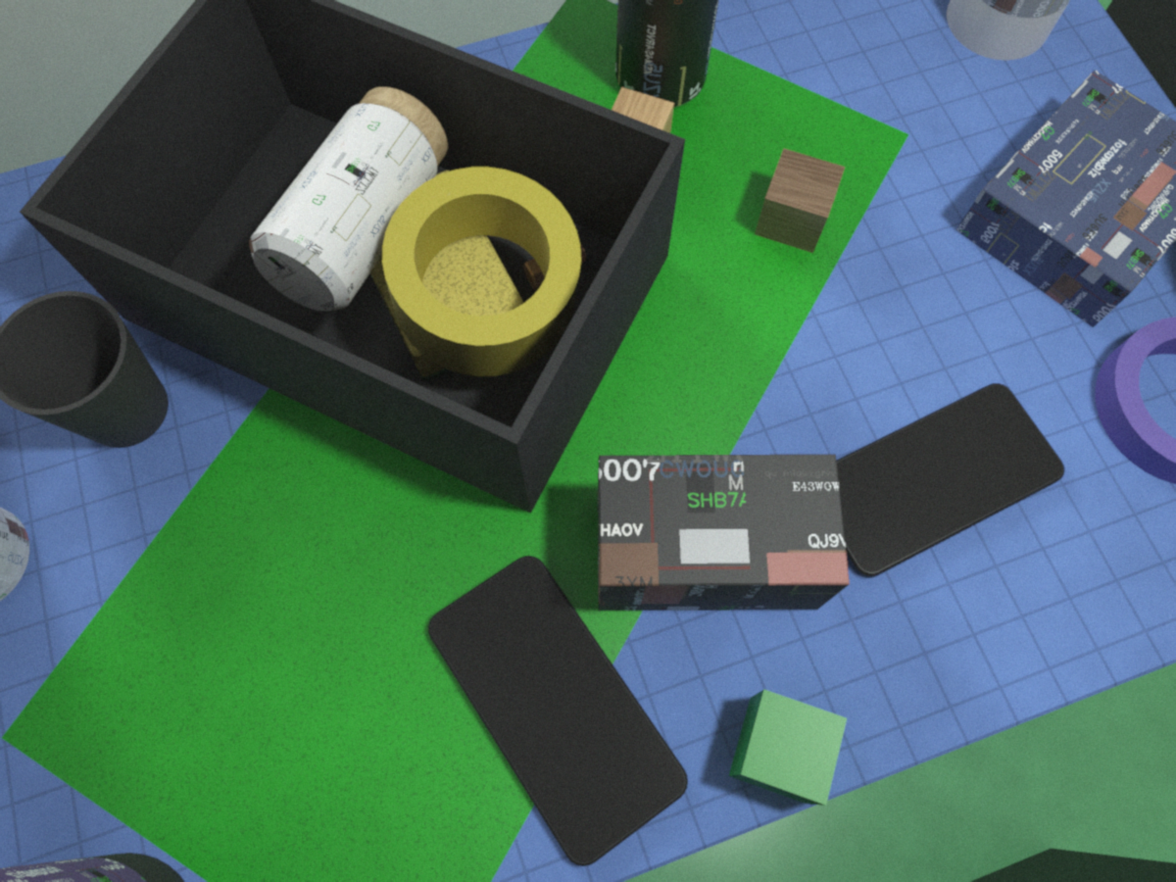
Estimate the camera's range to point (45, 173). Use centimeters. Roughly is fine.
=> 65
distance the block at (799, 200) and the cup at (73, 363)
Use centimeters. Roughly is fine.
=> 46
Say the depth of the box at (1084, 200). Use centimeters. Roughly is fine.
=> 59
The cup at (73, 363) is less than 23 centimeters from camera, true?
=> no
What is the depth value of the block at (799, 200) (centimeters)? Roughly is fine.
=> 59
